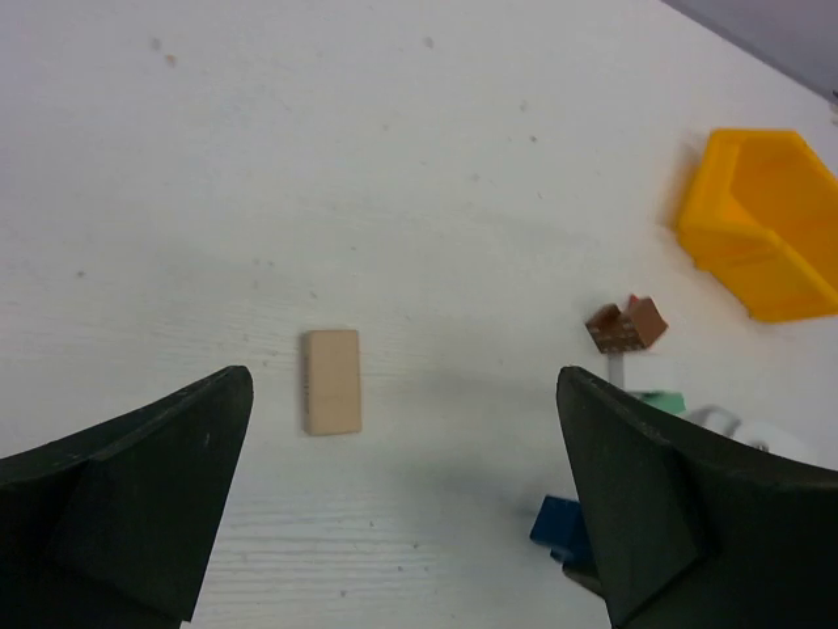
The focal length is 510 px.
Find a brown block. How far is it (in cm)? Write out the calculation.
Position in the image: (333, 353)
Opposite edges: (331, 330), (333, 434)
Span in pixels = √((333 − 331)² + (434 − 330)²) = 104 px
Physical span ≈ 5.8 cm
Depth = focal length × physical span / span in pixels = 510 × 5.8 / 104 = 28.4 cm
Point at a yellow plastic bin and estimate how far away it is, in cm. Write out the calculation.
Position in the image: (790, 228)
Opposite edges: (757, 130), (757, 319)
Span in pixels = 319 − 130 = 189 px
Physical span ≈ 17.4 cm
Depth = focal length × physical span / span in pixels = 510 × 17.4 / 189 = 47.0 cm
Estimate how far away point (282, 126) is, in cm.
31.3
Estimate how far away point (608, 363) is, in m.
0.408
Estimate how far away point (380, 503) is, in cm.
30.4
